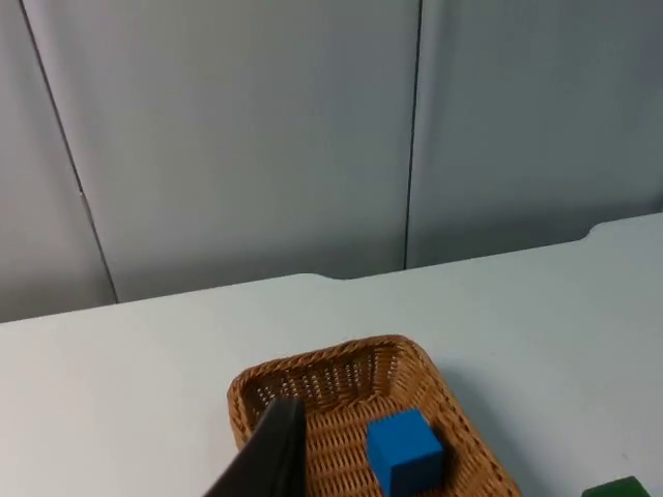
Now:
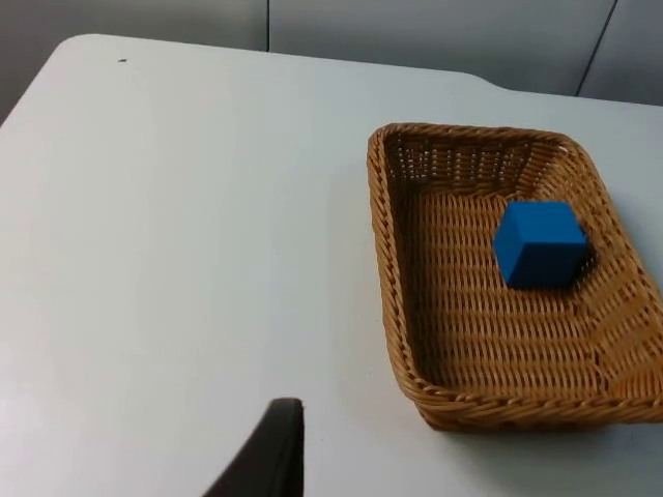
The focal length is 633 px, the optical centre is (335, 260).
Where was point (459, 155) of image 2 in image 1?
[314, 377]
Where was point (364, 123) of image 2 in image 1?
[221, 356]
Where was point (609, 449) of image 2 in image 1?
out of view
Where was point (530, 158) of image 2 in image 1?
[377, 362]
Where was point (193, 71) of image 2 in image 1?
[41, 350]
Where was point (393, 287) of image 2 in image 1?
out of view
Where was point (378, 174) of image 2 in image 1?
[243, 433]
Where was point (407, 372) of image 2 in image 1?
out of view
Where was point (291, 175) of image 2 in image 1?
[162, 441]
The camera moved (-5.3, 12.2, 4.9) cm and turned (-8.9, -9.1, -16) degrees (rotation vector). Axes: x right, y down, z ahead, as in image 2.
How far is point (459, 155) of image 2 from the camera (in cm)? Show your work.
In image 1: (314, 377)
Lens distortion: small
Corrected for the turn = (314, 377) rotated by (8.9, 9.1, 16) degrees = (396, 282)
Disparity in y = 282 − 155 = 127 px
Pixels from centre = 282 − 260 = 22 px
Depth = (focal length × move down − pixels from centre × move ahead) / disparity = (633 × 12.2 − 22 × 4.9) / 127 = (7722.6 − 107.8) / 127 = 7614.8 / 127 = 60.0 cm
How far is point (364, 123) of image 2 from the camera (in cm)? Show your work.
In image 1: (221, 356)
Lens distortion: small
Corrected for the turn = (221, 356) rotated by (8.9, 9.1, 16) degrees = (314, 237)
Disparity in y = 237 − 123 = 114 px
Pixels from centre = 237 − 260 = -23 px
Depth = (focal length × move down − pixels from centre × move ahead) / disparity = (633 × 12.2 − (-23) × 4.9) / 114 = (7722.6 − (-112.7)) / 114 = 7835.3 / 114 = 68.7 cm
